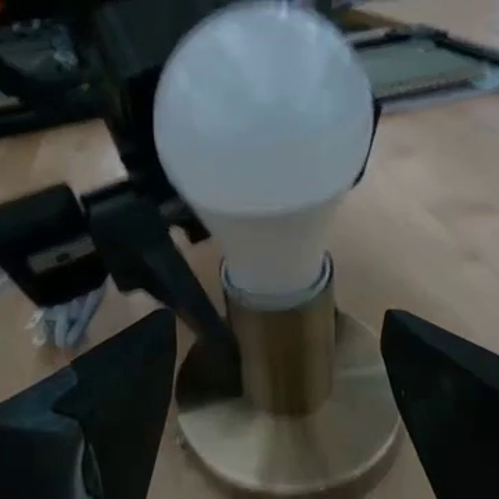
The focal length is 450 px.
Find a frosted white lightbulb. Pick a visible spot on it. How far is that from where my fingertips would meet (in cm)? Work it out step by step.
Where the fingertips would meet: pixel (279, 330), depth: about 10.9 cm
Frosted white lightbulb: pixel (264, 99), depth: about 10.4 cm
Forward = object depth - fingertip depth = 10.4 - 10.9 = -0.5 cm
Right of the fingertips: about -0.4 cm
Down from the fingertips: about -5.4 cm
Straight-line distance = sqrt(forward^2 + right^2 + down^2) = sqrt((-0.5)^2 + (-0.4)^2 + (-5.4)^2) = 5.4 cm
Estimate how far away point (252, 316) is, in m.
0.15
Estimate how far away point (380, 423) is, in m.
0.17
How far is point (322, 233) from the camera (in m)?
0.13
